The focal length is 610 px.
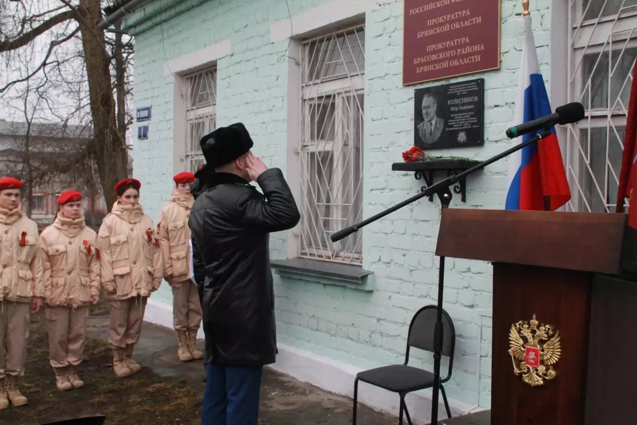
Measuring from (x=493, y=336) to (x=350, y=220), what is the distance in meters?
2.94

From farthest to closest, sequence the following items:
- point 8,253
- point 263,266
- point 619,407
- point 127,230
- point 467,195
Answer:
point 127,230
point 8,253
point 467,195
point 263,266
point 619,407

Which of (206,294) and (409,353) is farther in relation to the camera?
(409,353)

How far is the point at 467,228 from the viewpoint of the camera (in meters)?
1.93

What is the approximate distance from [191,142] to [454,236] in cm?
543

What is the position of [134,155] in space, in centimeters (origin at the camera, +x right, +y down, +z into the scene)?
(-238, -73, 780)

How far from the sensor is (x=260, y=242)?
2998 millimetres

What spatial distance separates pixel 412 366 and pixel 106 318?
5253 millimetres

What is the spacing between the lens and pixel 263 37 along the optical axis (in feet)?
17.9

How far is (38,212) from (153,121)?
2000cm

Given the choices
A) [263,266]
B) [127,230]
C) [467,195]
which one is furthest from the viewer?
[127,230]

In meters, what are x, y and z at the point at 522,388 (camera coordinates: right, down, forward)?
(0.60, 0.52, 1.79)

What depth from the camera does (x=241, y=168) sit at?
305 centimetres

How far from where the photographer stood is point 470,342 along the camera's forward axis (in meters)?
3.72

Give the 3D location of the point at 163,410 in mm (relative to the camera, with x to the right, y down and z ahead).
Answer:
(-1127, 1444, 4410)

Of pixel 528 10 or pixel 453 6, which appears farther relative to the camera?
pixel 453 6

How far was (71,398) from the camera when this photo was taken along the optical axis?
4.79 meters

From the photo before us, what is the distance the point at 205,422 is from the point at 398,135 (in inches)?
88.7

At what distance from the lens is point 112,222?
5.39 meters

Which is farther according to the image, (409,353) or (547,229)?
(409,353)

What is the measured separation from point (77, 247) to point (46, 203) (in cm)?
1385

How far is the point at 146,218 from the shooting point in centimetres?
568

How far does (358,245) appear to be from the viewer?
474 cm
